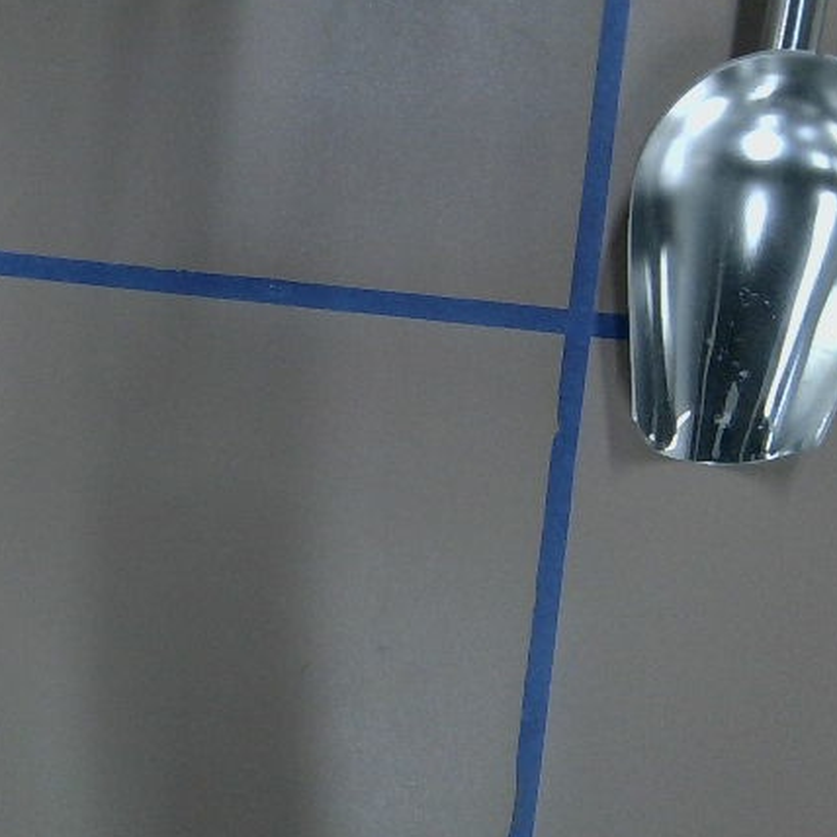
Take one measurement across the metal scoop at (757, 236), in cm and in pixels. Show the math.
Physical size ≈ 14.8 cm
Endpoints: (670, 456), (829, 57)
Size in the image = √((829 - 670)² + (456 - 57)²) = 430 px
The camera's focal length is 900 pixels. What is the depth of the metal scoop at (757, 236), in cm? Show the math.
Depth = focal length × physical size / size in the image = 900 × 14.8 / 430 = 31.0 cm
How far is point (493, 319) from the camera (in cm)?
36.1
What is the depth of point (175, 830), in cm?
36.8
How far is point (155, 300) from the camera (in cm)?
37.0
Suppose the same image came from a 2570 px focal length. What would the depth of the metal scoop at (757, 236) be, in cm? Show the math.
Depth = focal length × physical size / size in the image = 2570 × 14.8 / 430 = 88.5 cm
